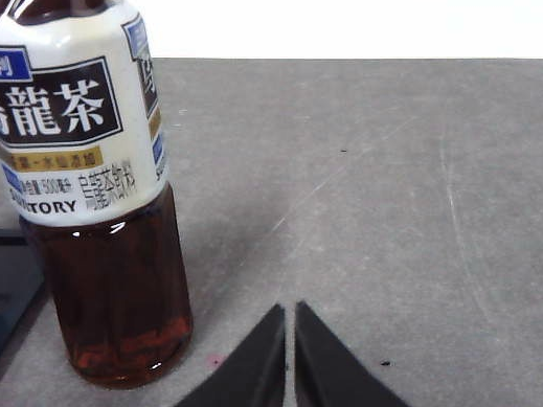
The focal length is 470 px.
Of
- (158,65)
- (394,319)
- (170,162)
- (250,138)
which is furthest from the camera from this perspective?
(158,65)

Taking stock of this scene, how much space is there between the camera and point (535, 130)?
0.483 metres

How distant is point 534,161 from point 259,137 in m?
0.257

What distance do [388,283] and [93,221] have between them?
18.7 centimetres

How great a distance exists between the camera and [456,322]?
0.881 feet

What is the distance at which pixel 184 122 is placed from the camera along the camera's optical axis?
494 mm

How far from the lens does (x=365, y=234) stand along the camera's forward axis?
0.337 m

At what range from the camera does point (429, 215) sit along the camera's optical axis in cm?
35.8

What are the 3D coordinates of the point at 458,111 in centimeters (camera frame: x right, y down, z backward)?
(20.9, -10.3, -52.2)

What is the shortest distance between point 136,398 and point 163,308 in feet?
0.156

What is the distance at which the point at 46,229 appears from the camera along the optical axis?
0.598 ft

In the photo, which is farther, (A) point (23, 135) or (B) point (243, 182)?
(B) point (243, 182)

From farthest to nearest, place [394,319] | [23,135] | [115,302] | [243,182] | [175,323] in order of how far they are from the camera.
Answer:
1. [243,182]
2. [394,319]
3. [175,323]
4. [115,302]
5. [23,135]

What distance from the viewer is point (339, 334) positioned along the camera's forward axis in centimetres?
26.2

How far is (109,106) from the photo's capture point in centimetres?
16.4

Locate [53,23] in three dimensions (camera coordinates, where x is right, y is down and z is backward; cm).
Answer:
(-6.7, -5.6, -14.9)

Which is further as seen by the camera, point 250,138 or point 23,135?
point 250,138

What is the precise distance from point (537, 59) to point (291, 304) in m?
0.618

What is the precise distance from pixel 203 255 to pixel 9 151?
0.550 ft

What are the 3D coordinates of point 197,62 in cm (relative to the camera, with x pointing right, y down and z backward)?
(-10.4, -19.8, -66.6)

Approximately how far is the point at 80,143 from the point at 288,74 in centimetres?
49.4

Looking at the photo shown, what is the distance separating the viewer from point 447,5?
2.078 ft
